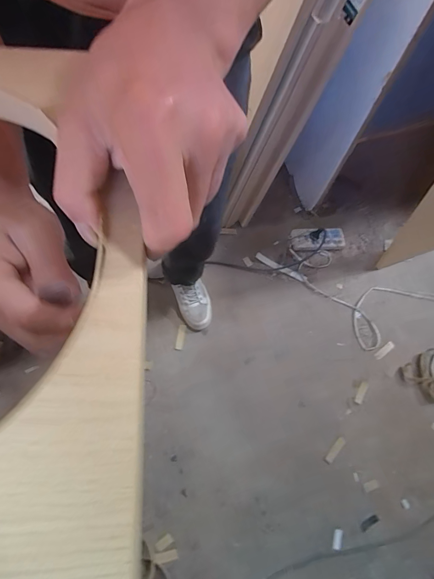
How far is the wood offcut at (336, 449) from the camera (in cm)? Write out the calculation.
Opposite edges: (344, 437), (326, 463)
Real size: about 9.3 cm
Size in the image = sqrt((344 - 326)^2 + (463 - 437)^2) = 32 px
Focal length: about 330 px
Distance from the camera = focal length * real size / size in the image = 330 * 9.3 / 32 = 95.9 cm
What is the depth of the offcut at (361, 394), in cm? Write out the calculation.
Opposite edges: (365, 381), (356, 404)
Real size: about 7.9 cm
Size in the image = sqrt((365 - 356)^2 + (404 - 381)^2) = 25 px
Distance from the camera = focal length * real size / size in the image = 330 * 7.9 / 25 = 104.3 cm
